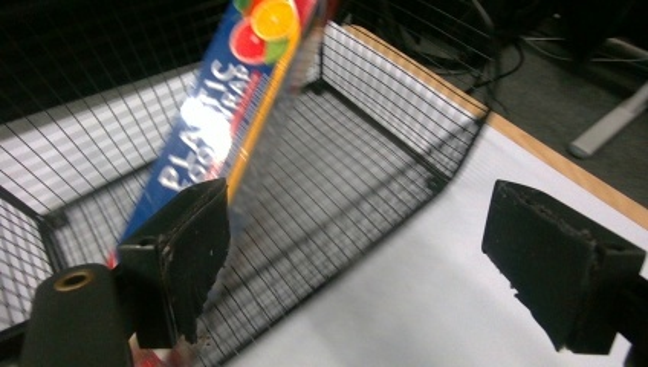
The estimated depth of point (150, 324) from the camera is 6.6 cm.
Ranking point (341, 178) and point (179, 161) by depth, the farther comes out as point (341, 178).
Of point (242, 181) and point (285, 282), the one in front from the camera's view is point (242, 181).
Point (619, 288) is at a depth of 6.1 cm.
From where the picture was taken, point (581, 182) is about 34.2 cm away.
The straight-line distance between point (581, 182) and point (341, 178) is 25.0 cm.
